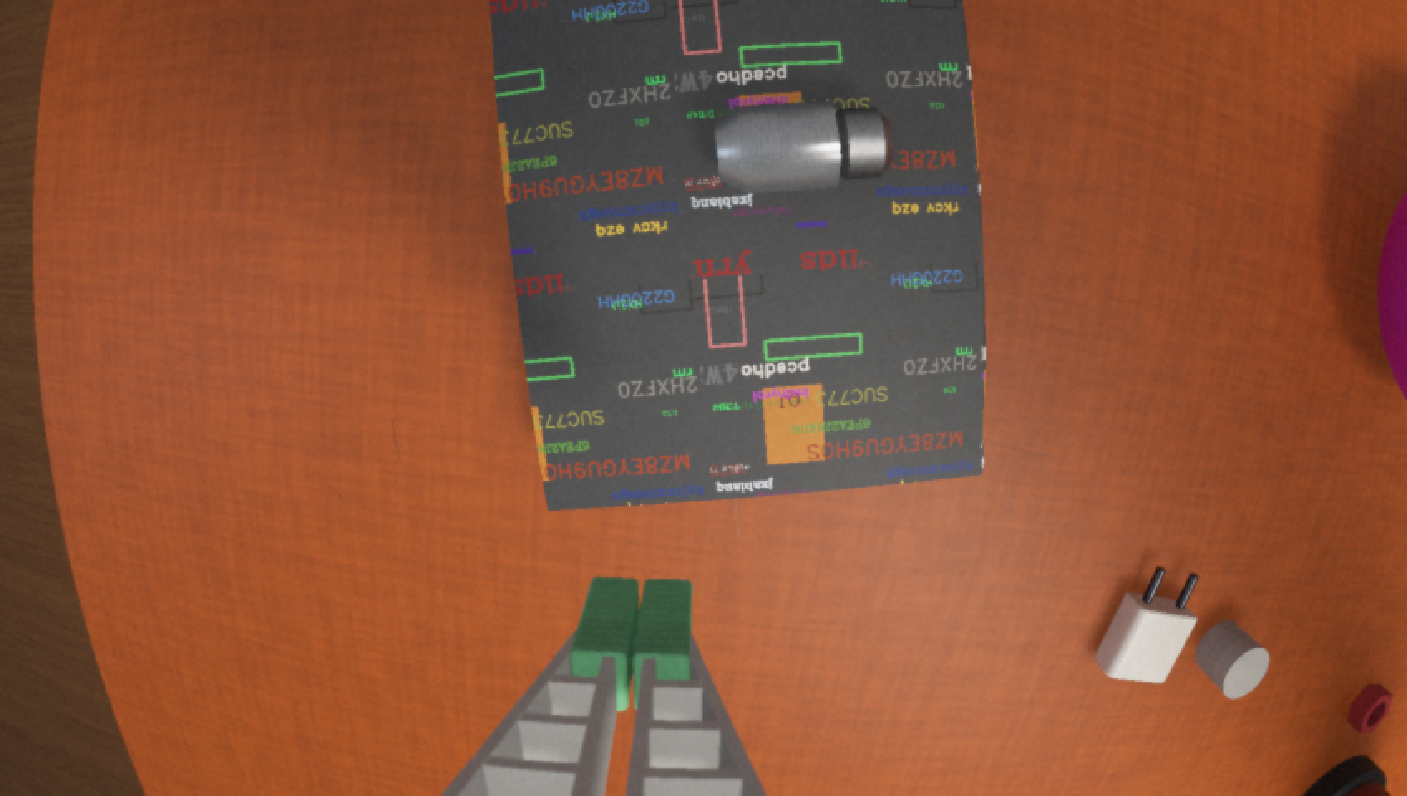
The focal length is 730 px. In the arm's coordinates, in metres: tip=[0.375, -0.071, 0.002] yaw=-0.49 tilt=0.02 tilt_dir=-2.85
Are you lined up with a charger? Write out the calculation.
Charger: at (1147, 632)
Going straight down, the gripper lands at: (663, 481)
Offset right in the picture ≈ 0.182 m
Offset up in the picture ≈ -0.066 m
Picture right, in the arm's axes = (cos(yaw), sin(yaw)) = (cos(-0.49), sin(-0.49)) = (0.882, -0.471)
Picture up, in the arm's axes = (-sin(yaw), cos(yaw)) = (0.471, 0.882)
Move = offset right × picture right + offset up × picture up = 0.182 × (0.882, -0.471) + (-0.066) × (0.471, 0.882) = (0.129, -0.144) m
New position = tip + move = (0.375, -0.071) + (0.129, -0.144) = (0.504, -0.215) m
Length of the move = √(0.129² + (-0.144)²) = 0.193 m
Lined up (within 0.02 m)? 0.193 ≥ 0.02, so no
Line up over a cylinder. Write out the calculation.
Cylinder: at (1231, 659)
Going straight down, the gripper lands at: (663, 481)
Offset right in the picture ≈ 0.230 m
Offset up in the picture ≈ -0.083 m
Picture right, in the arm's axes = (cos(yaw), sin(yaw)) = (cos(-0.49), sin(-0.49)) = (0.882, -0.471)
Picture up, in the arm's axes = (-sin(yaw), cos(yaw)) = (0.471, 0.882)
Move = offset right × picture right + offset up × picture up = 0.230 × (0.882, -0.471) + (-0.083) × (0.471, 0.882) = (0.164, -0.182) m
New position = tip + move = (0.375, -0.071) + (0.164, -0.182) = (0.539, -0.253) m
Length of the move = √(0.164² + (-0.182)²) = 0.245 m
Already lined up (within 0.02 m)? 0.245 ≥ 0.02, so no
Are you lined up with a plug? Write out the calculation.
Plug: at (800, 146)
Going straight down, the gripper lands at: (663, 481)
Offset right in the picture ≈ 0.031 m
Offset up in the picture ≈ 0.090 m
Picture right, in the arm's axes = (cos(yaw), sin(yaw)) = (cos(-0.49), sin(-0.49)) = (0.882, -0.471)
Picture up, in the arm's axes = (-sin(yaw), cos(yaw)) = (0.471, 0.882)
Move = offset right × picture right + offset up × picture up = 0.031 × (0.882, -0.471) + 0.090 × (0.471, 0.882) = (0.070, 0.065) m
New position = tip + move = (0.375, -0.071) + (0.070, 0.065) = (0.445, -0.006) m
Length of the move = √(0.070² + 0.065²) = 0.096 m
Lined up (within 0.02 m)? 0.096 ≥ 0.02, so no
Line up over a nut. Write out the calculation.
Nut: at (1369, 708)
Going straight down, the gripper lands at: (663, 481)
Offset right in the picture ≈ 0.381 m
Offset up in the picture ≈ -0.146 m
Picture right, in the arm's axes = (cos(yaw), sin(yaw)) = (cos(-0.49), sin(-0.49)) = (0.882, -0.471)
Picture up, in the arm's axes = (-sin(yaw), cos(yaw)) = (0.471, 0.882)
Move = offset right × picture right + offset up × picture up = 0.381 × (0.882, -0.471) + (-0.146) × (0.471, 0.882) = (0.267, -0.308) m
New position = tip + move = (0.375, -0.071) + (0.267, -0.308) = (0.642, -0.379) m
Length of the move = √(0.267² + (-0.308)²) = 0.408 m
Already lined up (within 0.02 m)? 0.408 ≥ 0.02, so no
